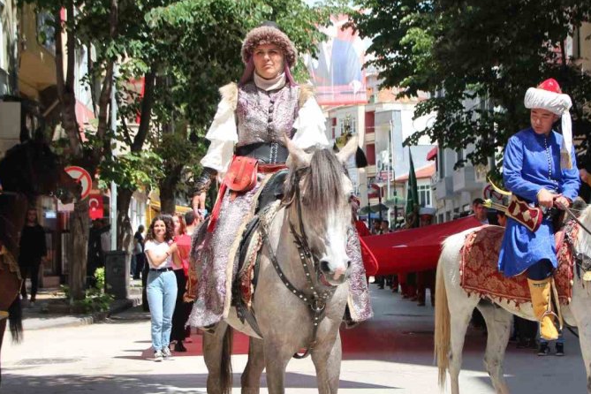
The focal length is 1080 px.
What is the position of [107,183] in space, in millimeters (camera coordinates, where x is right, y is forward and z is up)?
(-4375, 25242, 321)

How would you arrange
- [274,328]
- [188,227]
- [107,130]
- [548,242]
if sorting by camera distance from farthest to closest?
[107,130] → [188,227] → [548,242] → [274,328]

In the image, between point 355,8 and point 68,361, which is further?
point 355,8

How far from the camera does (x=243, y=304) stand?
262 inches

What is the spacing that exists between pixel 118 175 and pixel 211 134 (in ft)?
53.3

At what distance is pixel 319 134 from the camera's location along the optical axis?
6809 millimetres

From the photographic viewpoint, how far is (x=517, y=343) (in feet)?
52.1

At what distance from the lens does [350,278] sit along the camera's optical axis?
6441 mm

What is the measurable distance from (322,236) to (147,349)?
10217mm

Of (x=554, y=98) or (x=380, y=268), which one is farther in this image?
(x=380, y=268)

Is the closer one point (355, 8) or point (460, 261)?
point (460, 261)

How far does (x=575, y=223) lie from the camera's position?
26.9 feet

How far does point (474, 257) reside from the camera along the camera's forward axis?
8.69m

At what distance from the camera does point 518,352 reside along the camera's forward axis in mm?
14952

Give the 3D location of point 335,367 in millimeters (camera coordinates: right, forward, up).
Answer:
(230, 6265, -980)

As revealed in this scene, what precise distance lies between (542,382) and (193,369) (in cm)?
431

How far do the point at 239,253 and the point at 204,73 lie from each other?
1806 centimetres

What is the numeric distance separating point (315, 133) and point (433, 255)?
9049mm

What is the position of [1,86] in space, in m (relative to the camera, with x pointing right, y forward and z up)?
(-7.04, 25.96, 2.66)

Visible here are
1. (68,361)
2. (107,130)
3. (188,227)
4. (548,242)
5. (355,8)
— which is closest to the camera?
(548,242)

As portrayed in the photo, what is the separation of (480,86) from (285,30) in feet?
18.0

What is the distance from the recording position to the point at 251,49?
7124mm

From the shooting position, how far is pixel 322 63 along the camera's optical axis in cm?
6442
